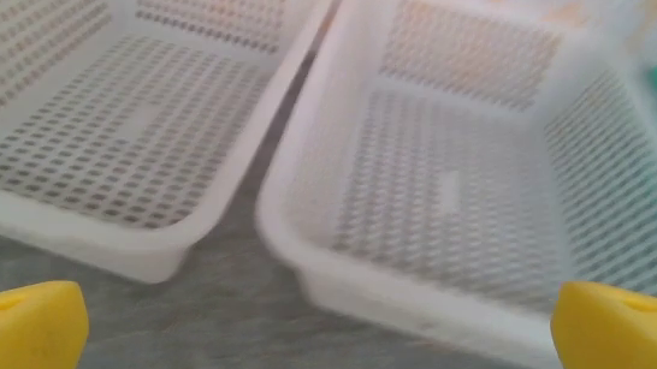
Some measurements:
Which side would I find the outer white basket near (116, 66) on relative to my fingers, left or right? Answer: left
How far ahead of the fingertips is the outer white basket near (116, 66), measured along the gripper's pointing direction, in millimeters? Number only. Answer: 378
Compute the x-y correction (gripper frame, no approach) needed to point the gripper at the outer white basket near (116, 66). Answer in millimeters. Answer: 202 to the left, then 77 down
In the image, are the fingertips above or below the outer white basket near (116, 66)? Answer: below
